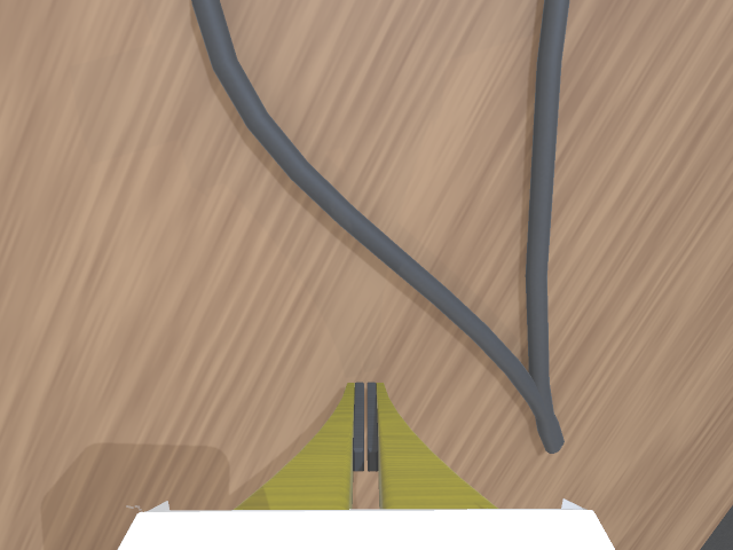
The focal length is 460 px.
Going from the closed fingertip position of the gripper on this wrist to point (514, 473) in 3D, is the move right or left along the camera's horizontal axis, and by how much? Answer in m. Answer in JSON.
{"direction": "right", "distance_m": 0.047}

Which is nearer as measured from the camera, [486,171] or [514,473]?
[486,171]

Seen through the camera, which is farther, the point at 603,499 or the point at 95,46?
the point at 603,499

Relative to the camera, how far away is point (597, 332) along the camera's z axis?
13.8cm

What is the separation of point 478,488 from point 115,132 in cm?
14.0

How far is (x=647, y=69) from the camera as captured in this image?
0.118 m

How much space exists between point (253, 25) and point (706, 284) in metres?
0.146

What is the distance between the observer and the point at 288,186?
0.109 metres

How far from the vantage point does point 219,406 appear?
0.395 ft

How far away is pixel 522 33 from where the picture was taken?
0.359 feet

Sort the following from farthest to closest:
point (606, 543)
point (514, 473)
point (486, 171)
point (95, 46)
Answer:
1. point (514, 473)
2. point (486, 171)
3. point (95, 46)
4. point (606, 543)

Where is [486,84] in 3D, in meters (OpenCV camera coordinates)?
(0.029, -0.046, 0.111)

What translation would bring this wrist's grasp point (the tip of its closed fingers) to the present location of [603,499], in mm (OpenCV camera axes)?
(81, 45, 34)

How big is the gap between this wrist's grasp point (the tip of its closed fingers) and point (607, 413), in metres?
0.082

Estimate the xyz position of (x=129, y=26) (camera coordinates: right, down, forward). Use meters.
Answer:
(-0.048, -0.051, 0.094)

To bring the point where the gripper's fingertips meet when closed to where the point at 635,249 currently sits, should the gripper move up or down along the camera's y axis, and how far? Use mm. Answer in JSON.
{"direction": "up", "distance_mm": 38}

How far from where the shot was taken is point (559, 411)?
0.143 m

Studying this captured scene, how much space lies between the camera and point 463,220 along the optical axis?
120 mm

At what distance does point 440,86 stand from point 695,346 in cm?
11.6

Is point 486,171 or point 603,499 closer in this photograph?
point 486,171

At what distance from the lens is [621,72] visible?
11.7 centimetres

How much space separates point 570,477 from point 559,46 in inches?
5.09

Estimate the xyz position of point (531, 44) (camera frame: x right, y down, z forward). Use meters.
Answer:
(0.040, -0.055, 0.111)

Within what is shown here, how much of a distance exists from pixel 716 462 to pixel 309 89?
18.4cm

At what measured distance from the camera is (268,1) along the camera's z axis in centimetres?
9.7

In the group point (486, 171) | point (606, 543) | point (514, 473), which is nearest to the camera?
point (606, 543)

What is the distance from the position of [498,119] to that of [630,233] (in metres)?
0.052
